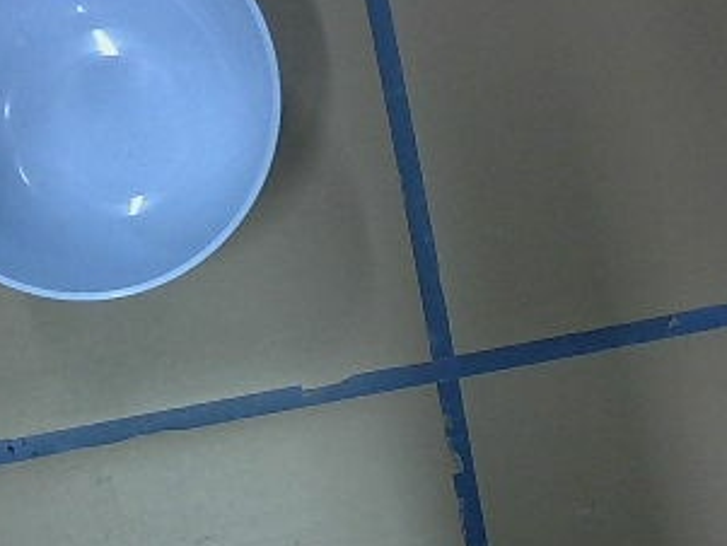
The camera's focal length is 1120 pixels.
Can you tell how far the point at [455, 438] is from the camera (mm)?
493 mm

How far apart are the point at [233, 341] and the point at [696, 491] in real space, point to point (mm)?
216 mm

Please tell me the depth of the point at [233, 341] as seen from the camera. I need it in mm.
495 mm

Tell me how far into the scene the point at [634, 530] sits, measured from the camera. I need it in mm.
491 mm

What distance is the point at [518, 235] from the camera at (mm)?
495 mm

